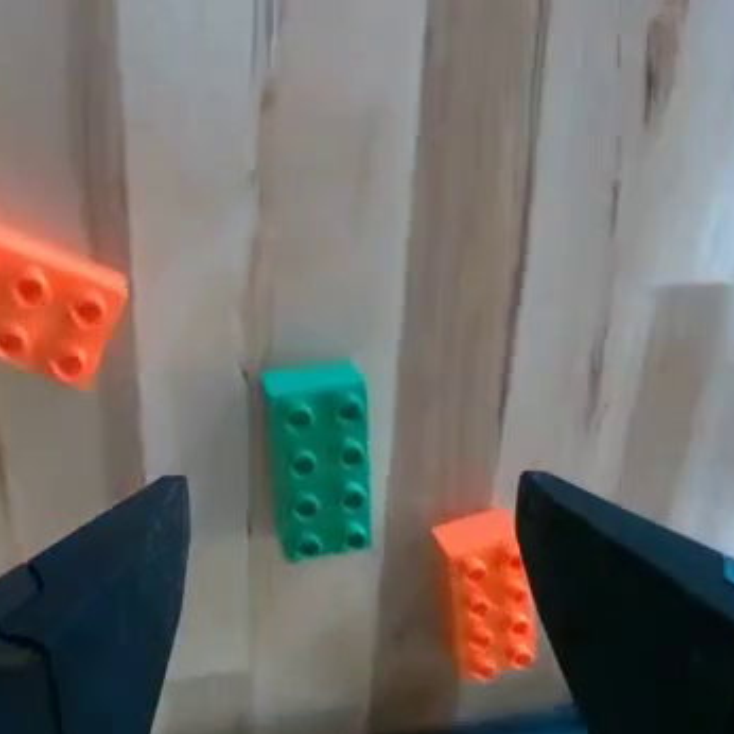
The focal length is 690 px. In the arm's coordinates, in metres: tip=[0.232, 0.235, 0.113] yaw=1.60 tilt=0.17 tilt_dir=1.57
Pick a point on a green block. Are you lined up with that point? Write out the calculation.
Green block: at (317, 459)
Where the gripper would land: (263, 304)
Error right in the image ~ 0.015 m
Error up in the image ~ -0.047 m
Image right, in the arm's axes = (cos(yaw), sin(yaw)) = (cos(1.60), sin(1.60)) = (-0.029, 1.000)
Image up, in the arm's axes = (-sin(yaw), cos(yaw)) = (-1.000, -0.029)
Move = error right * image right + error up * image up = 0.015 * (-0.029, 1.000) + (-0.047) * (-1.000, -0.029) = (0.047, 0.016) m
Target = tip + move = (0.232, 0.235) + (0.047, 0.016) = (0.279, 0.251) m
Distance to move = sqrt(0.047**2 + 0.016**2) = 0.050 m
Lined up (within 0.02 m)? 0.050 >= 0.02, so no
